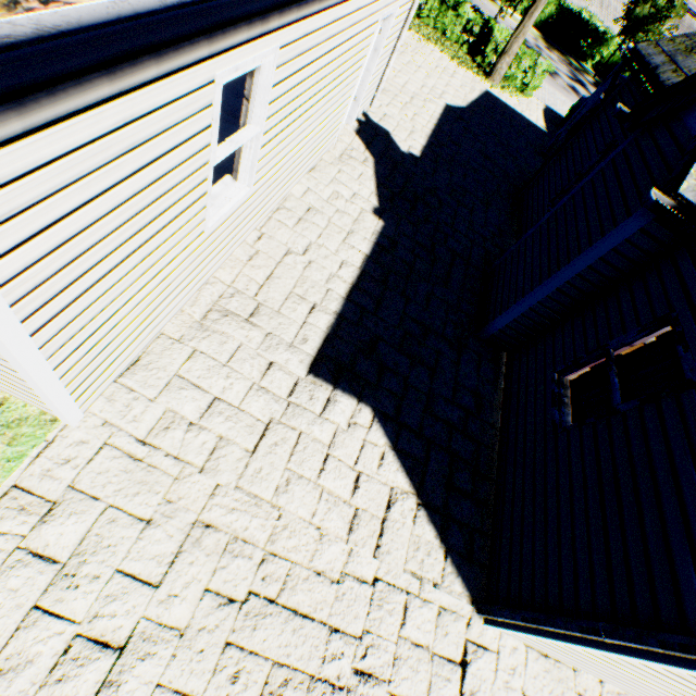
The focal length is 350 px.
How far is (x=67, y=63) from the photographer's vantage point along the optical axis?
1.55m

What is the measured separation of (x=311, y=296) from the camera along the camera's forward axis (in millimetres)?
5238

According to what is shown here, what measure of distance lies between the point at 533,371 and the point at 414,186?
5006mm

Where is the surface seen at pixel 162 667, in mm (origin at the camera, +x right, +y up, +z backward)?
(-1489, -2563, -2795)

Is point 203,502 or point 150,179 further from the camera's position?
point 203,502

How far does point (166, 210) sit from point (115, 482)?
251 centimetres

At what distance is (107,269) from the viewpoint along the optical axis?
2566 millimetres

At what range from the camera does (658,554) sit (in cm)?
279

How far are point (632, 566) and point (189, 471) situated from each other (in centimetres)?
407

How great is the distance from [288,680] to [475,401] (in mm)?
4074

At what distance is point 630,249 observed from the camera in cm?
437

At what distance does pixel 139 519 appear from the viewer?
3.19m

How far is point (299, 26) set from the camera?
3350 mm

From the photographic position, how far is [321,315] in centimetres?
513

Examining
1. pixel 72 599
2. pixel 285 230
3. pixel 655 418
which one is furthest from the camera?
pixel 285 230

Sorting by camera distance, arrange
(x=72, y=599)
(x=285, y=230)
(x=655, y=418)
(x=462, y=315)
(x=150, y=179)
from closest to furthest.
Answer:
1. (x=150, y=179)
2. (x=72, y=599)
3. (x=655, y=418)
4. (x=285, y=230)
5. (x=462, y=315)

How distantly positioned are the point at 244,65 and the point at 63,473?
3832 millimetres

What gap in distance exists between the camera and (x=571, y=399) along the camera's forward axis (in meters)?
4.95

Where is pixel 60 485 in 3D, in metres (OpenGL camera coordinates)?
(-2.55, -1.22, -3.09)

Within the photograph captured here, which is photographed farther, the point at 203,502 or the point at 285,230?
the point at 285,230

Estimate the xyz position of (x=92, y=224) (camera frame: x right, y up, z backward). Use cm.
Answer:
(-161, 78, -220)

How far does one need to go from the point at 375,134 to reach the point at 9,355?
865cm

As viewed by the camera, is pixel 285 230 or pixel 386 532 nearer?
pixel 386 532
